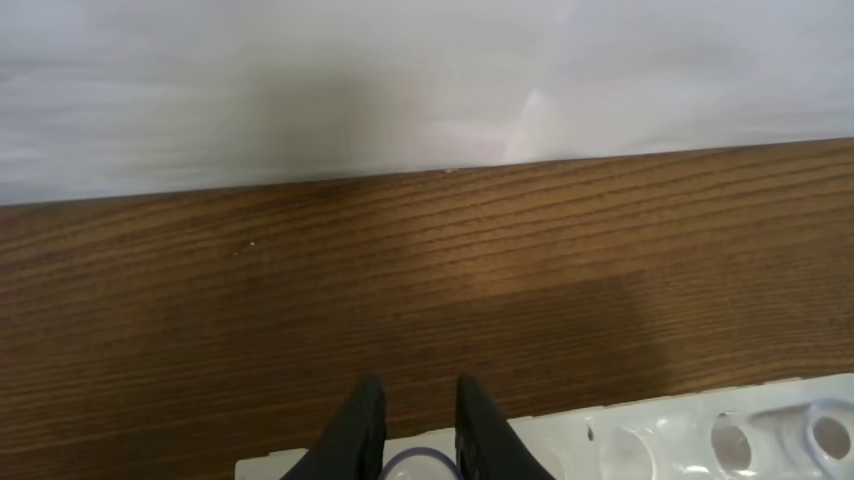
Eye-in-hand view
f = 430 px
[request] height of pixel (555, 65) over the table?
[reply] Approximately 2.9 in.
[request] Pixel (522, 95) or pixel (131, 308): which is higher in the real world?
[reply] Pixel (522, 95).
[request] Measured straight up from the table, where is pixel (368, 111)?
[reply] Approximately 2.1 in.
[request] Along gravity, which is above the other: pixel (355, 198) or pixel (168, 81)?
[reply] Pixel (168, 81).
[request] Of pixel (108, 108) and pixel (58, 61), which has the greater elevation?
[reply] Pixel (58, 61).
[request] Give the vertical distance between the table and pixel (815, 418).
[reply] Approximately 3.7 in.
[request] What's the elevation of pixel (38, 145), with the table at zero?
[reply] Approximately 1.8 in.
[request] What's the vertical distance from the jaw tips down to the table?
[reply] Approximately 4.6 in.
